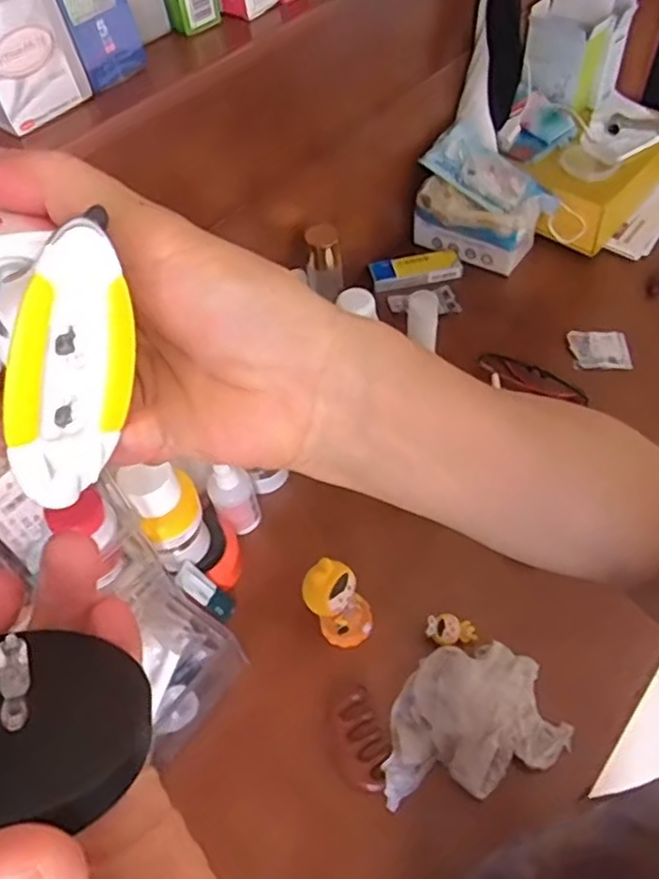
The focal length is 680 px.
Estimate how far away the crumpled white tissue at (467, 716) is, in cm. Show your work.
Opposite edges: (390, 728), (573, 729)
Real size ≈ 16.5 cm
Apparent size = √((573 - 390)² + (729 - 728)²) = 183 px
Distance from the camera = focal length · real size / apparent size = 680 · 16.5 / 183 = 61.3 cm
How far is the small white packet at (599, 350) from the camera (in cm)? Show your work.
Opposite edges: (568, 349), (629, 349)
Real size ≈ 8.1 cm
Apparent size = 629 - 568 = 61 px
Distance from the camera = focal length · real size / apparent size = 680 · 8.1 / 61 = 90.3 cm
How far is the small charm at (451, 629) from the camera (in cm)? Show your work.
Opposite edges: (425, 632), (476, 630)
Real size ≈ 5.1 cm
Apparent size = √((476 - 425)² + (632 - 630)²) = 51 px
Distance from the camera = focal length · real size / apparent size = 680 · 5.1 / 51 = 68.0 cm
